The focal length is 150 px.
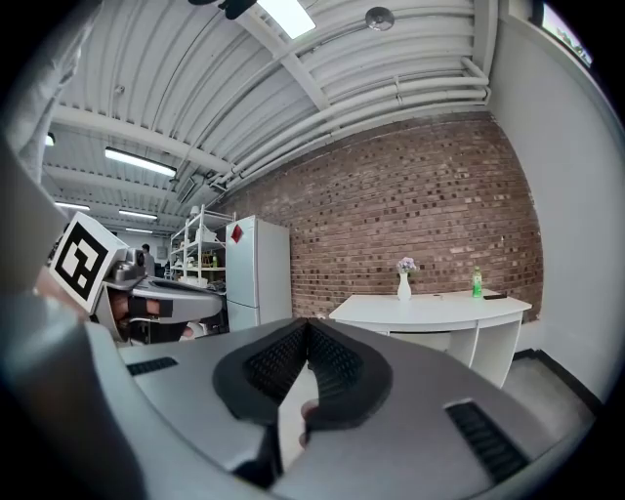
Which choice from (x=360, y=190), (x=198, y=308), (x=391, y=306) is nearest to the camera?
(x=198, y=308)

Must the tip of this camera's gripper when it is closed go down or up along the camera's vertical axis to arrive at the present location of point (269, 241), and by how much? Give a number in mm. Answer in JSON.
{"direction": "up", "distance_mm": 109}

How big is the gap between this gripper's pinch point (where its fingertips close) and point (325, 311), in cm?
155.6

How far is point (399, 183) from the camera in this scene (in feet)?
3.945

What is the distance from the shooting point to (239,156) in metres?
2.139

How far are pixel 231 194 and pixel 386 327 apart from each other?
324.8 centimetres

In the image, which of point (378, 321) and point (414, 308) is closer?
point (378, 321)

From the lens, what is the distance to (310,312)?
1.614 metres

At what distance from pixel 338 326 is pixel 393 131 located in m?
1.934

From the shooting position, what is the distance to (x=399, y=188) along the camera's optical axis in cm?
120.4

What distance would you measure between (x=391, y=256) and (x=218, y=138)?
9.012 ft

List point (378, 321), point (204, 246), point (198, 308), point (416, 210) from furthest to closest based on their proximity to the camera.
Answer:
point (204, 246) → point (416, 210) → point (378, 321) → point (198, 308)

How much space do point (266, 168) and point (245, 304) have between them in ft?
5.971

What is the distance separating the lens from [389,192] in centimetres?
125.5

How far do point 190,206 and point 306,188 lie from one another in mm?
3400

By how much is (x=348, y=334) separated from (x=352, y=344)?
1.2 centimetres

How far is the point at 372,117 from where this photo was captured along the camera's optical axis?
1228 millimetres

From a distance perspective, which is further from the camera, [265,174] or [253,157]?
[265,174]

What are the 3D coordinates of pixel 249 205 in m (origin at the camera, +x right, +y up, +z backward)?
(-1.039, 0.711, -2.366)

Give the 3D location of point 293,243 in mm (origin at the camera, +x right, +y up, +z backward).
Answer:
(-210, 44, -1806)

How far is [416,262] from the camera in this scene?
43.53 inches

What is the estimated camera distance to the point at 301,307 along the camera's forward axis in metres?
1.683

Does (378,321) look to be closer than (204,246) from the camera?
Yes

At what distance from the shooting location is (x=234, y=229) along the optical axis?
139.5cm

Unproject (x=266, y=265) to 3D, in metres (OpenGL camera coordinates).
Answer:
(-0.430, -0.174, -1.393)

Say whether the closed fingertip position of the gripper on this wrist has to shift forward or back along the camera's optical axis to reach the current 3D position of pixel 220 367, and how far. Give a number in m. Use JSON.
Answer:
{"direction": "back", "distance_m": 0.066}

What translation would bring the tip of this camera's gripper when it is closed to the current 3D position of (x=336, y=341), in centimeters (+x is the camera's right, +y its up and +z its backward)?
(2.1, 0.4, 3.7)
